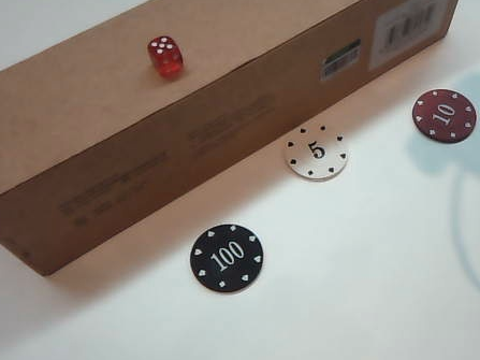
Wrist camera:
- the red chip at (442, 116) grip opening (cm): 3.9
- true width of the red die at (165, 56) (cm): 1.4
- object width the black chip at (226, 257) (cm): 3.9
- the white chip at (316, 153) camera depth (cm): 28.7
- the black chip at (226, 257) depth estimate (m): 0.258
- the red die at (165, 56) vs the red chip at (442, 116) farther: red chip
